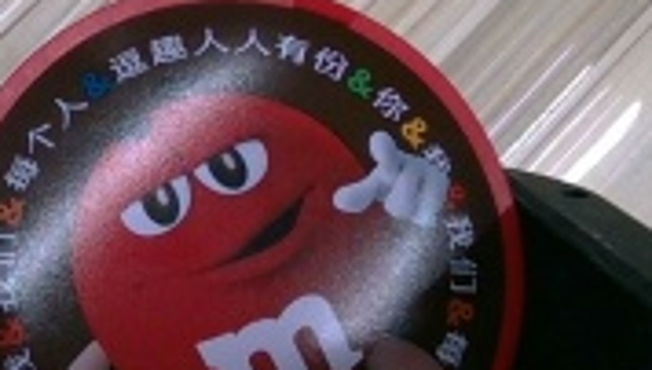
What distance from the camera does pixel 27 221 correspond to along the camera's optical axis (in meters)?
0.08

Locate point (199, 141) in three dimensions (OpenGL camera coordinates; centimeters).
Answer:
(-1.3, 0.4, -7.8)

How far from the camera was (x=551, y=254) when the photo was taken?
0.09 m

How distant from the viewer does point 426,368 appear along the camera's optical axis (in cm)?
8.1

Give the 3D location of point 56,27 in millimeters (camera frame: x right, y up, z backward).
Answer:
(-57, 34, -164)

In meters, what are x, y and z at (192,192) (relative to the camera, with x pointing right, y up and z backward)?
(-0.013, -0.001, -0.077)

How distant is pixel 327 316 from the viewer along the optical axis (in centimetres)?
7.9

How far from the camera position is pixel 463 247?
8.5cm

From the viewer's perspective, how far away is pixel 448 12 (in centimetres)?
18.9

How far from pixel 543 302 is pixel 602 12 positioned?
4.97 inches

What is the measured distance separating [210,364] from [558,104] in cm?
13.8

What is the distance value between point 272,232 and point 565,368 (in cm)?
3.4

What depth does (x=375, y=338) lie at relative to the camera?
0.08m

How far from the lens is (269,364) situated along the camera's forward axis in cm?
7.7

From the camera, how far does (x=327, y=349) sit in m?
0.08
